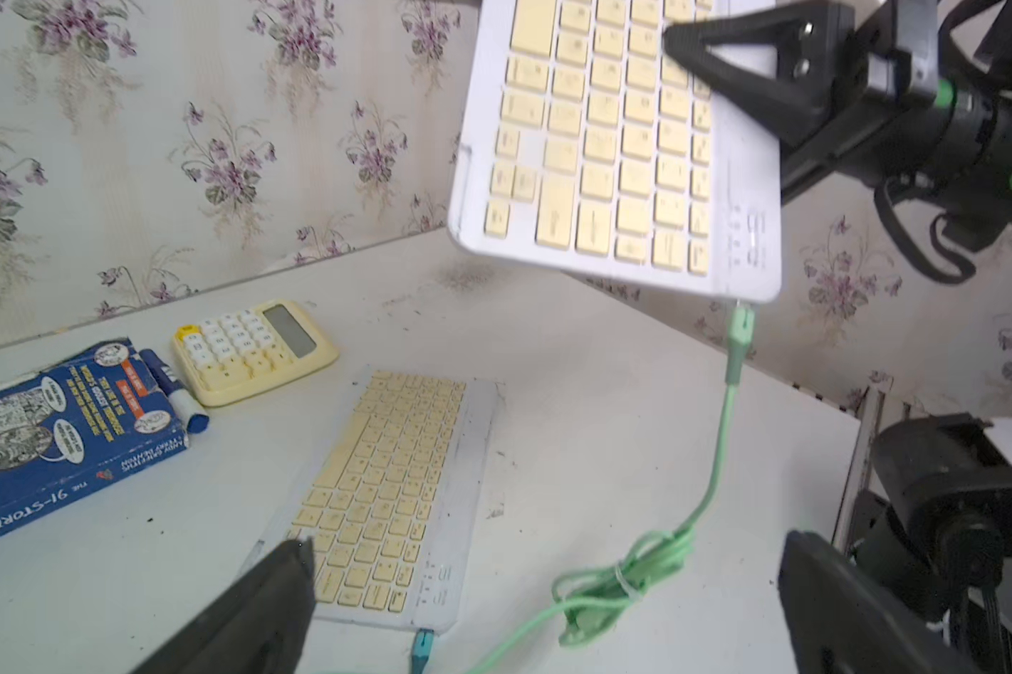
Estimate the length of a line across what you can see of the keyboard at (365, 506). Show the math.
True size ~ 22.9 cm
Opposite edges: (344, 621), (390, 371)
Apparent size = sqrt((390 - 344)**2 + (621 - 371)**2) = 254 px
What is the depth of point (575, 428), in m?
0.488
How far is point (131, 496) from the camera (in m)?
0.359
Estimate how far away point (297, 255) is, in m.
0.732
